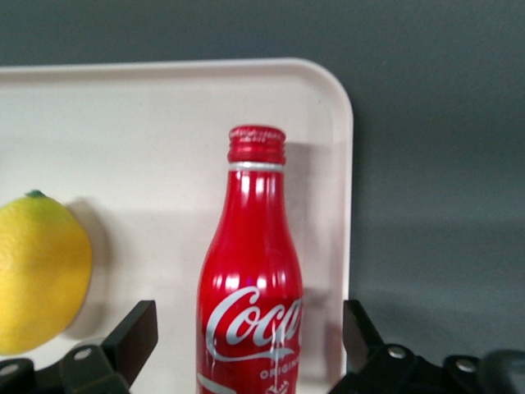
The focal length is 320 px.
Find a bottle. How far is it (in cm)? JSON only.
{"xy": [253, 279], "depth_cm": 14.1}
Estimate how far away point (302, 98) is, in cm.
18.8
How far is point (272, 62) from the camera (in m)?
0.182
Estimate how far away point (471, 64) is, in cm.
18.0
